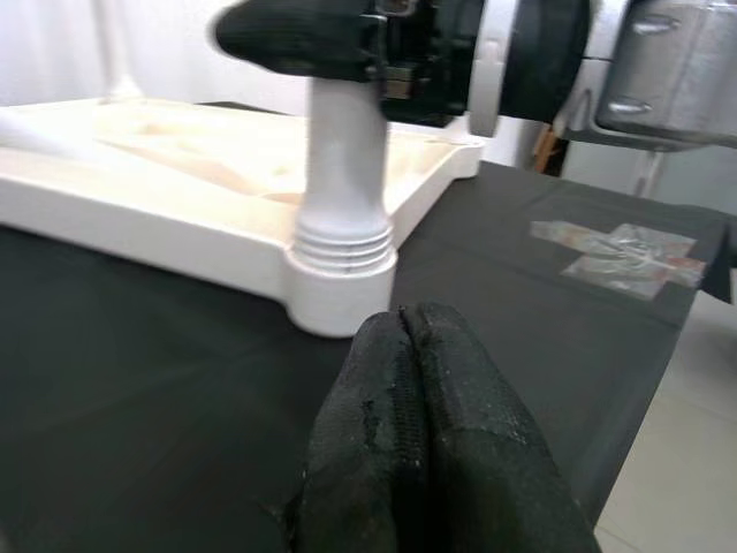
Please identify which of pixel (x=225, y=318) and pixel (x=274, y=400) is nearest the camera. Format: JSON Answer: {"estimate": "pixel (x=274, y=400)"}
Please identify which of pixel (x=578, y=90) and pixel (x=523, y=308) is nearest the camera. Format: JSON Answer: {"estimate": "pixel (x=578, y=90)"}
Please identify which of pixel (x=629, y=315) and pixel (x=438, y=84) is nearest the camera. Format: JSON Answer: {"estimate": "pixel (x=438, y=84)"}
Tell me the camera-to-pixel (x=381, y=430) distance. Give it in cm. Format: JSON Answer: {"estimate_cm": 6.0}
